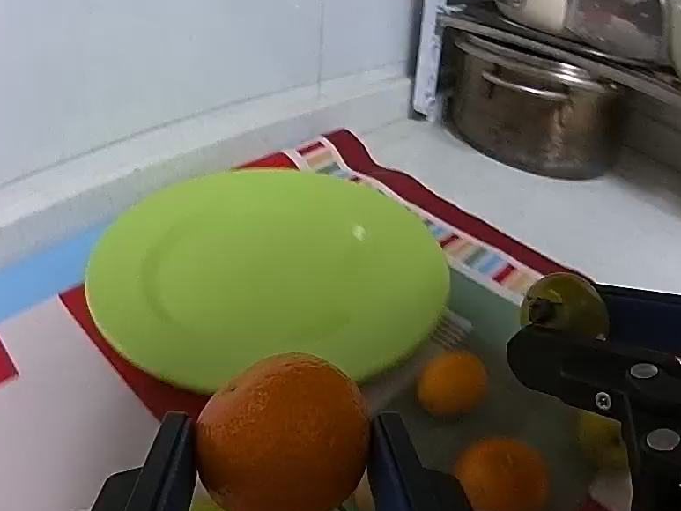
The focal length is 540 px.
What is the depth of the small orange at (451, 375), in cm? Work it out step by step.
Physical span ≈ 3.3 cm
Edges: (451, 349), (451, 418)
Span in pixels = 418 - 349 = 69 px
Distance from the camera = focal length · physical span / span in pixels = 540 · 3.3 / 69 = 25.8 cm
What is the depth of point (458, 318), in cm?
31.5
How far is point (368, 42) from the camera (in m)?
0.49
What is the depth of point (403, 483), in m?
0.09
